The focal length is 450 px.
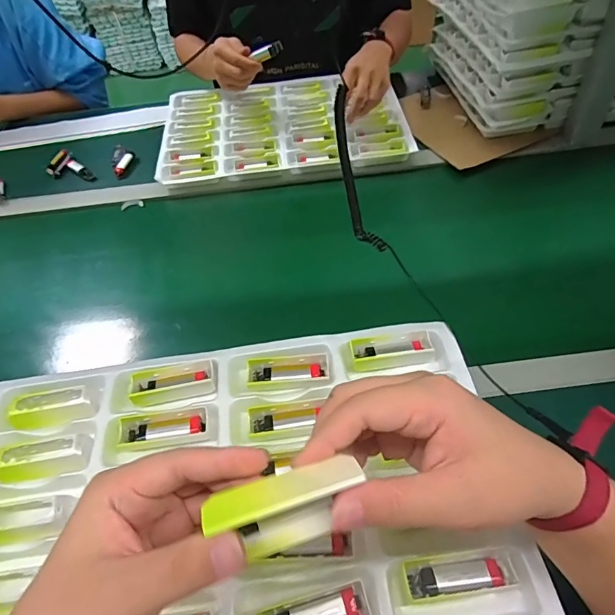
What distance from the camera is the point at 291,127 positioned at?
86.7 centimetres

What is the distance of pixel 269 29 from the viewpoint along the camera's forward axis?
0.931m

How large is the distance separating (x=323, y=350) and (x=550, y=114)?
678 millimetres

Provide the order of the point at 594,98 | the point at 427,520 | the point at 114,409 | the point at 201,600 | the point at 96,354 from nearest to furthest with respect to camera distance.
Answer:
the point at 427,520, the point at 201,600, the point at 114,409, the point at 96,354, the point at 594,98

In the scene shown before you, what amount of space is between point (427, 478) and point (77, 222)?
75.3cm

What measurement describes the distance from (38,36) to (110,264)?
0.599 meters

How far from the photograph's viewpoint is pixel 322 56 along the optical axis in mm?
955

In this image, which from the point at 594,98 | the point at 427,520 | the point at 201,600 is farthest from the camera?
the point at 594,98

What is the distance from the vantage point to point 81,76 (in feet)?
3.369

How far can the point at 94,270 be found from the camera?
2.399 ft

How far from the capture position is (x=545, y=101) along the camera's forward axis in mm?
796

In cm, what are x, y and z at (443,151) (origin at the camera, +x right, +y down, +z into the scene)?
(24.6, -28.2, 81.6)

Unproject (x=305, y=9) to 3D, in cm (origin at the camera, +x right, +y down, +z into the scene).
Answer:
(-0.3, -58.8, 89.2)

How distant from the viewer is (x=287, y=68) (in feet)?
3.192

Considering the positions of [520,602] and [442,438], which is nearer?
[442,438]

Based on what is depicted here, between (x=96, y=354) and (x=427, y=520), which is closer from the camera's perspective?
(x=427, y=520)

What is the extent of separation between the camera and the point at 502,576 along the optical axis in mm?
328

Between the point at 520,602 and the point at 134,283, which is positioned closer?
the point at 520,602

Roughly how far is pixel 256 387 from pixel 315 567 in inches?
6.32

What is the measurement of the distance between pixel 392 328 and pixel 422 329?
2.9 cm

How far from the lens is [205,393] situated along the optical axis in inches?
17.18

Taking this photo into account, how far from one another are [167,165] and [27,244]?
0.888ft

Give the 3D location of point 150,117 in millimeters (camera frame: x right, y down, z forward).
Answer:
(-340, -412, 978)
